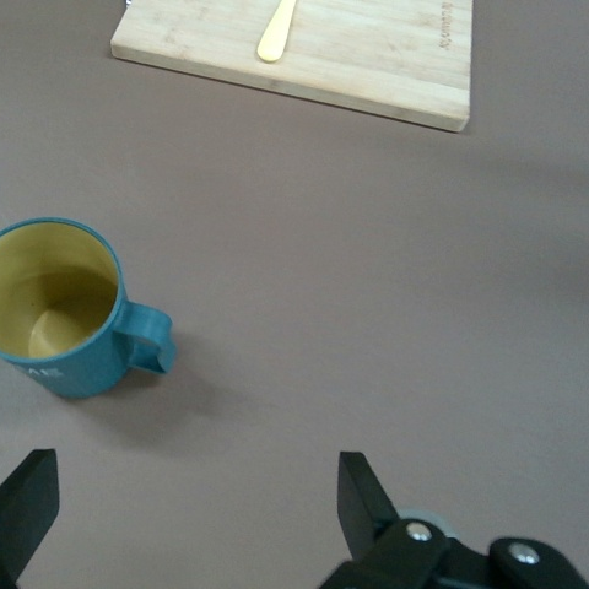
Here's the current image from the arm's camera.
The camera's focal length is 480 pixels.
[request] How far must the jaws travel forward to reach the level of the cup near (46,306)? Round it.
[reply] 17 centimetres.
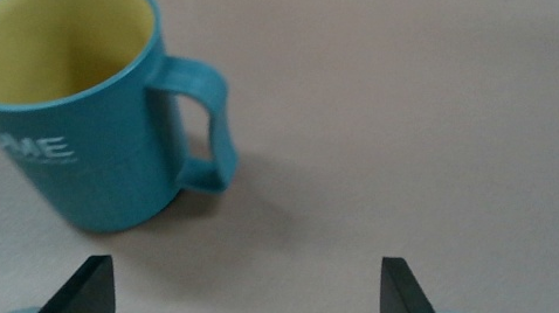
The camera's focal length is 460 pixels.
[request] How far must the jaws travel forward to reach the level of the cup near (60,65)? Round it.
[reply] 7 centimetres.
